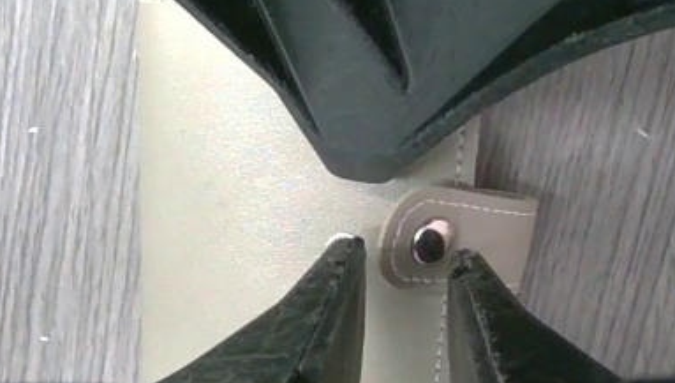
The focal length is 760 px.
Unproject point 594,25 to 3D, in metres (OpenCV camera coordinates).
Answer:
(0.028, -0.018, 0.080)

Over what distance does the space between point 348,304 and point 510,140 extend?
0.06 m

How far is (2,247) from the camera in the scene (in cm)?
20.9

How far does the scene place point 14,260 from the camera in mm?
209

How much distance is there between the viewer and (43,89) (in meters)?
0.20

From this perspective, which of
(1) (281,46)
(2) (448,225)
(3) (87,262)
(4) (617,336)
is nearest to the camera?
(1) (281,46)

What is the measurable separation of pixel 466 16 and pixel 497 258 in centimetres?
6.8

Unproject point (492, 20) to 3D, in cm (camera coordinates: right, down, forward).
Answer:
(2.0, -2.2, 9.7)

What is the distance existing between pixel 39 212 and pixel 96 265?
2.0 centimetres

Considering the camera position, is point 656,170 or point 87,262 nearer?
point 656,170

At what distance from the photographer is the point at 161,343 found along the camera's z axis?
0.592ft

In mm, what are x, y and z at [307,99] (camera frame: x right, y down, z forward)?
(-5, -16, 130)

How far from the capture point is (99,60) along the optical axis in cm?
19.1

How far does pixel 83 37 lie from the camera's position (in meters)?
0.19

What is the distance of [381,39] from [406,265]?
5.7 cm

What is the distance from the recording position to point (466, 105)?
0.11 meters

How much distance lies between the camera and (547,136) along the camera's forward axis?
6.58 inches

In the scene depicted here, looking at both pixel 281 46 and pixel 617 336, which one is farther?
pixel 617 336

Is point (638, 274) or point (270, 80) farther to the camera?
point (638, 274)

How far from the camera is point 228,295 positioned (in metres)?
0.17

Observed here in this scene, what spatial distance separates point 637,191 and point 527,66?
0.274 ft

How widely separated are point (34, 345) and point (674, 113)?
0.17m

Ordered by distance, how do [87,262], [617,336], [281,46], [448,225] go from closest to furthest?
[281,46] → [448,225] → [617,336] → [87,262]
